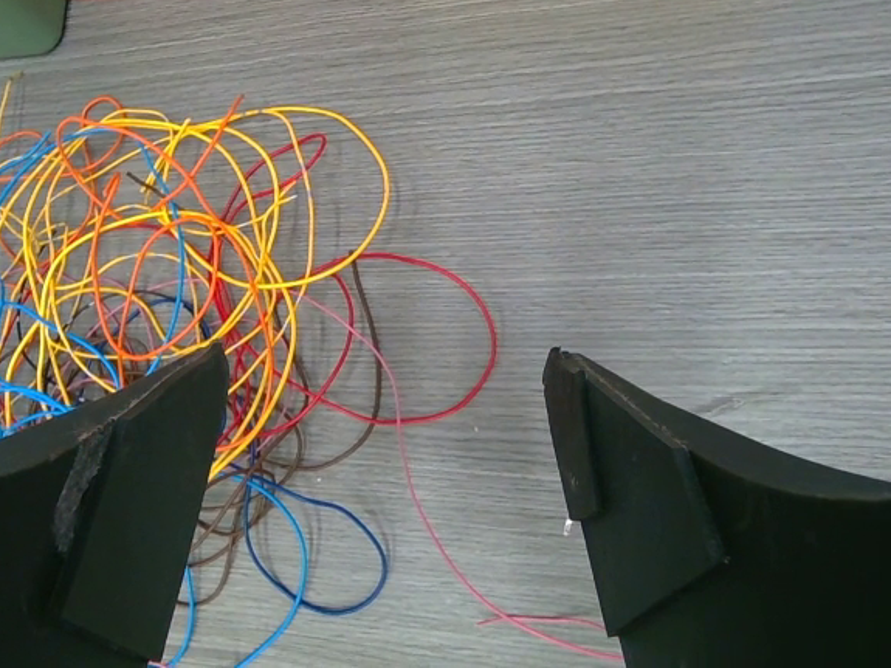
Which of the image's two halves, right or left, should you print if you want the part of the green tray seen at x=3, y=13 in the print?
Left.
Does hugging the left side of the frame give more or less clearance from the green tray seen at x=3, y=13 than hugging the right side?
Less.
